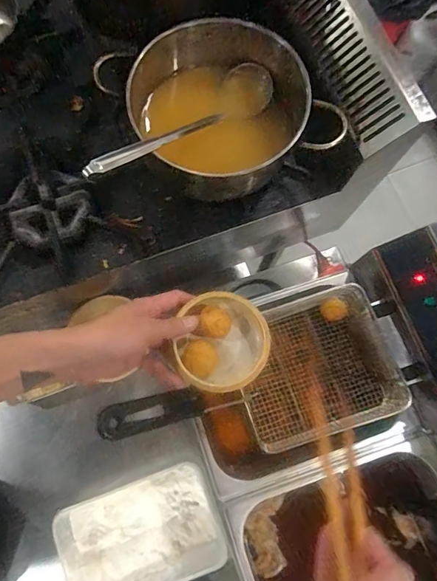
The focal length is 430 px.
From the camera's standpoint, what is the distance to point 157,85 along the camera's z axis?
656 millimetres

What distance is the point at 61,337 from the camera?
38.7 centimetres

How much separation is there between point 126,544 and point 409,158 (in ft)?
4.88

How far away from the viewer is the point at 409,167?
62.10 inches

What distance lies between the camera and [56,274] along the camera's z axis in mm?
639

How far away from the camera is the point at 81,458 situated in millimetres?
762

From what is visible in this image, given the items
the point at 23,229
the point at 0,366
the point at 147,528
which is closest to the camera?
the point at 0,366

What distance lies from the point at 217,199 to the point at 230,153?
0.09 m

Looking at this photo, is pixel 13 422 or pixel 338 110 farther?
pixel 13 422

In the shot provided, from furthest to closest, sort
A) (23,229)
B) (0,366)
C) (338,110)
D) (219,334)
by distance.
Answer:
(23,229), (338,110), (219,334), (0,366)

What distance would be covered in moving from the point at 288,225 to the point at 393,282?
0.29m

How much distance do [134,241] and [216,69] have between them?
30.3 centimetres

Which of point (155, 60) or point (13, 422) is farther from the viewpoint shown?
point (13, 422)

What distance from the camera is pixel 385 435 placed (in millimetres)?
648

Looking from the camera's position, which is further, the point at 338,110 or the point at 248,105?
the point at 248,105

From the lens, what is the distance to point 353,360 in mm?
661

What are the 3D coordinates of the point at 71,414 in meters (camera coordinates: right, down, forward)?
(-0.274, 0.229, 0.779)

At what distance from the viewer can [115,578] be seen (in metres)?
0.70

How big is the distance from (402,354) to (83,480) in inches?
22.34

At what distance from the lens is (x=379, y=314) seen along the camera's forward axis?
651mm

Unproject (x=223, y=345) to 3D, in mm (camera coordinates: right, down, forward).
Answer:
(4, 61, 486)

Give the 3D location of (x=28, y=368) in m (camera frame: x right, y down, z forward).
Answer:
(-0.173, 0.071, 0.377)

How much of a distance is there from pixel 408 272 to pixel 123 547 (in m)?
0.63
